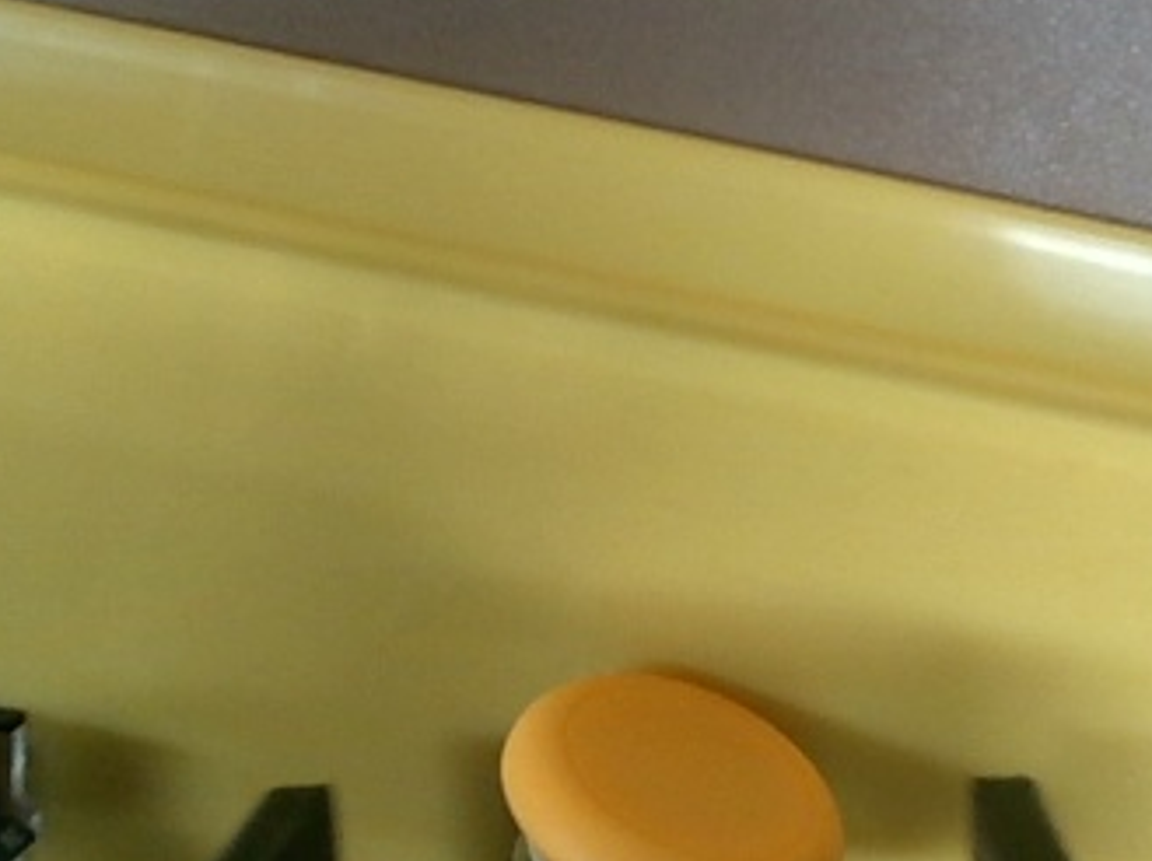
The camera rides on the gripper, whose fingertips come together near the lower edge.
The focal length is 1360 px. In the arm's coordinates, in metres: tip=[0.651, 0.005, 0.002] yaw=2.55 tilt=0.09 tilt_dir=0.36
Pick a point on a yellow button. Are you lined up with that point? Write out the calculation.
Yellow button: at (677, 813)
Spot straight below the gripper: (654, 838)
Gap right in the image ≈ 0.005 m
Gap up in the image ≈ 0.013 m
Image right, in the arm's axes = (cos(yaw), sin(yaw)) = (cos(2.55), sin(2.55)) = (-0.830, 0.558)
Image up, in the arm's axes = (-sin(yaw), cos(yaw)) = (-0.558, -0.830)
Move = gap right × image right + gap up × image up = 0.005 × (-0.830, 0.558) + 0.013 × (-0.558, -0.830) = (-0.011, -0.008) m
Target = tip + move = (0.651, 0.005) + (-0.011, -0.008) = (0.640, -0.003) m
Length of the move = √((-0.011)² + (-0.008)²) = 0.014 m
Lined up (within 0.02 m)? 0.014 < 0.02, so yes
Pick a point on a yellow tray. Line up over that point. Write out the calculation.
Yellow tray: at (218, 407)
Spot straight below the gripper: (654, 838)
Gap right in the image ≈ -0.052 m
Gap up in the image ≈ 0.052 m
Image right, in the arm's axes = (cos(yaw), sin(yaw)) = (cos(2.55), sin(2.55)) = (-0.830, 0.558)
Image up, in the arm's axes = (-sin(yaw), cos(yaw)) = (-0.558, -0.830)
Move = gap right × image right + gap up × image up = -0.052 × (-0.830, 0.558) + 0.052 × (-0.558, -0.830) = (0.014, -0.072) m
Target = tip + move = (0.651, 0.005) + (0.014, -0.072) = (0.665, -0.067) m
Length of the move = √(0.014² + (-0.072)²) = 0.073 m
Already lined up (within 0.02 m)? 0.073 ≥ 0.02, so no
